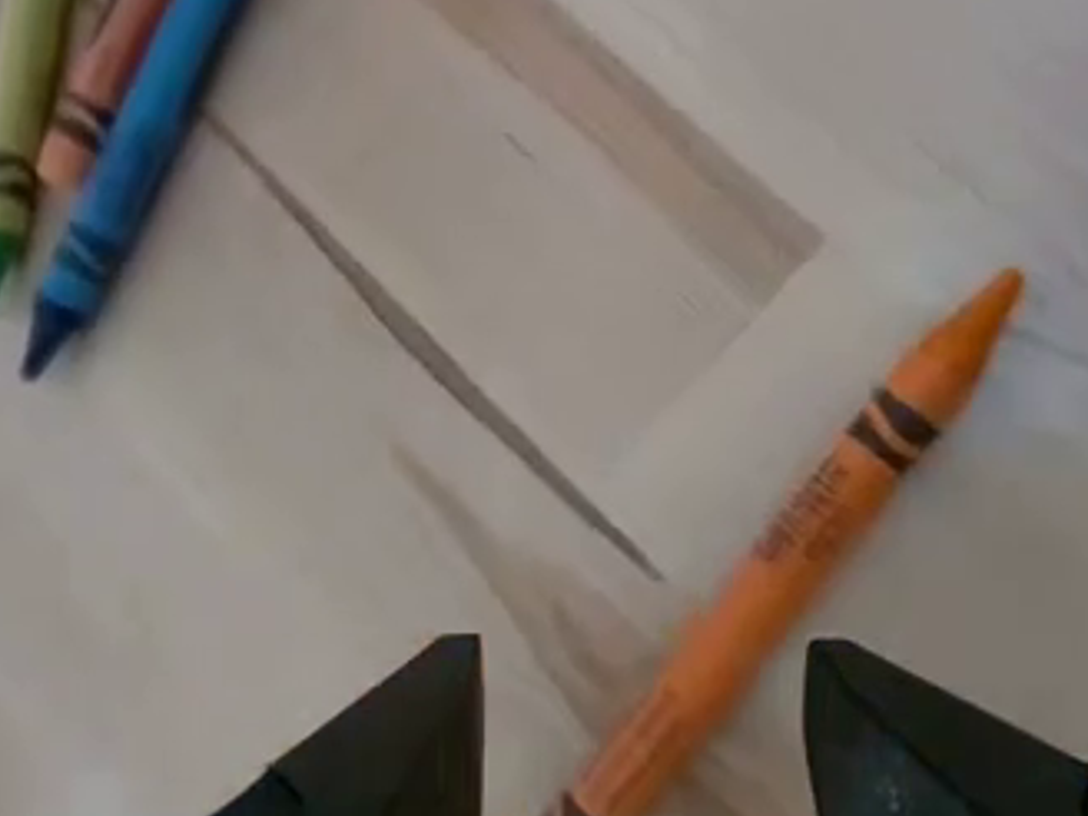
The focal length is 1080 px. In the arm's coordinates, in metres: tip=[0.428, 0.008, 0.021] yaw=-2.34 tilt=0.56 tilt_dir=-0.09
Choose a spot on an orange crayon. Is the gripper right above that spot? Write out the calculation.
Orange crayon: pixel (774, 585)
Spot straight below the gripper: (697, 670)
Error right in the image ~ 0.009 m
Error up in the image ~ 0.009 m
Image right, in the arm's axes = (cos(yaw), sin(yaw)) = (cos(-2.34), sin(-2.34)) = (-0.696, -0.718)
Image up, in the arm's axes = (-sin(yaw), cos(yaw)) = (0.718, -0.696)
Move = error right * image right + error up * image up = 0.009 * (-0.696, -0.718) + 0.009 * (0.718, -0.696) = (0.000, -0.013) m
New position = tip + move = (0.428, 0.008) + (0.000, -0.013) = (0.428, -0.005) m
Distance to move = sqrt(0.000**2 + (-0.013)**2) = 0.013 m
Lined up (within 0.02 m)? 0.013 < 0.02, so yes
